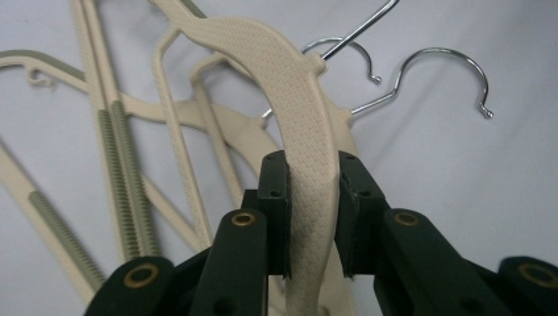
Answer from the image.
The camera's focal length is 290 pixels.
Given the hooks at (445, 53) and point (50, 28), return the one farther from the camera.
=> point (50, 28)
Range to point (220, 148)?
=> 165 millimetres
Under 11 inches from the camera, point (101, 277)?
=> yes
